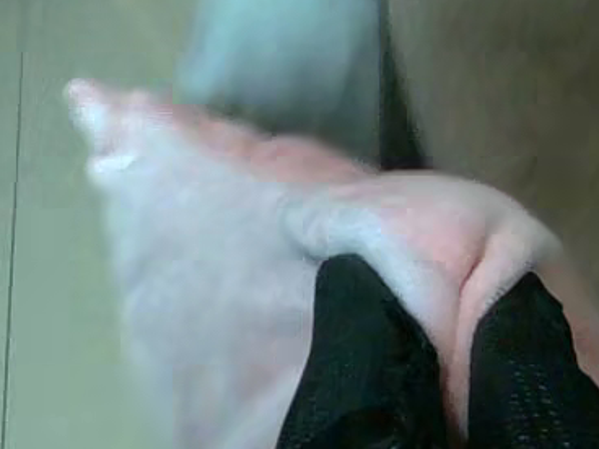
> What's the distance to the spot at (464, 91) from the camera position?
261 mm.
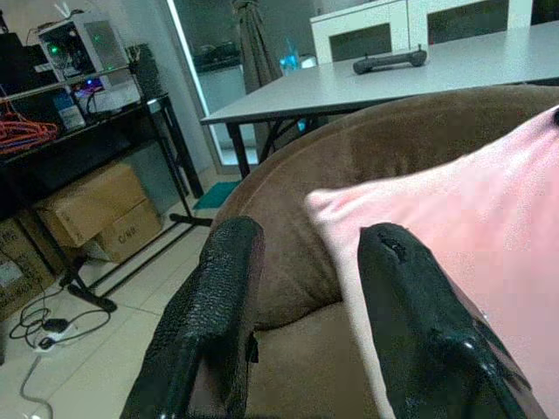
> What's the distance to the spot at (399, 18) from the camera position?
1230 mm.
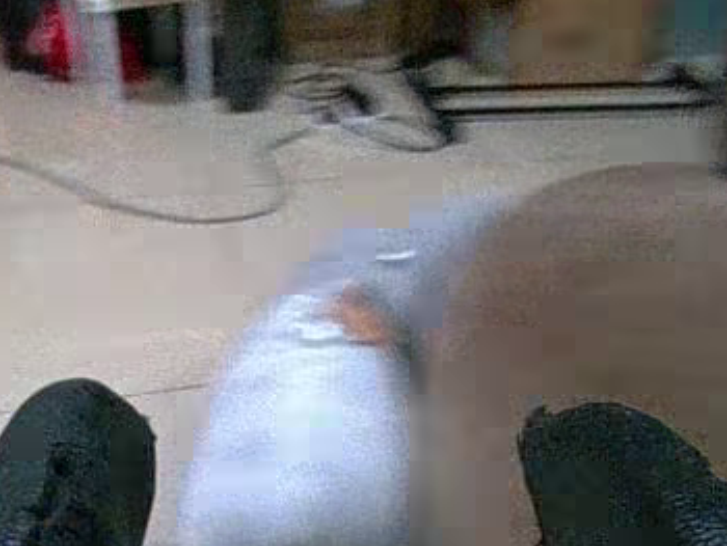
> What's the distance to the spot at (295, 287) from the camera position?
634 mm.
